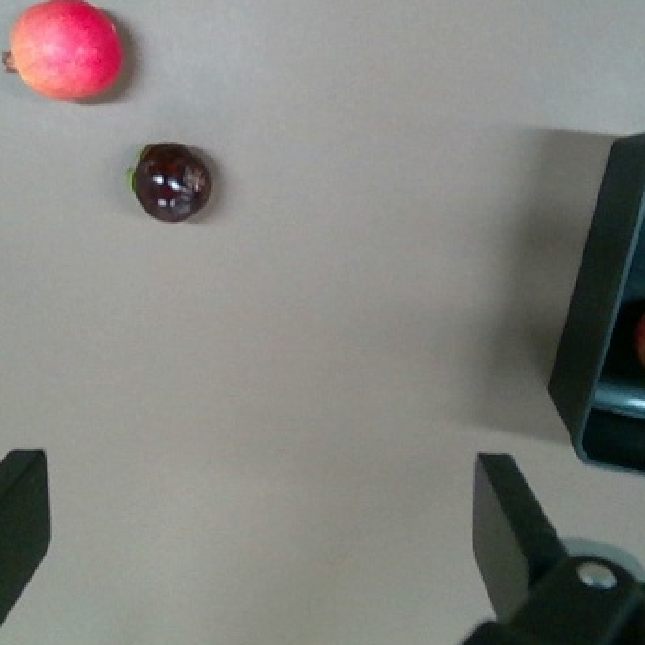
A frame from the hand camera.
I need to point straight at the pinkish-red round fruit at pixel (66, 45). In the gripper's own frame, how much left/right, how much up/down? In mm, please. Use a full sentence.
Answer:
To line the gripper up with the pinkish-red round fruit at pixel (66, 45) in its own frame, it should move 162 millimeters left and 153 millimeters up.
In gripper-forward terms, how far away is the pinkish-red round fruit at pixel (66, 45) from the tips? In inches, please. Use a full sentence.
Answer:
The axial distance from the jaws to the pinkish-red round fruit at pixel (66, 45) is 14.4 inches.
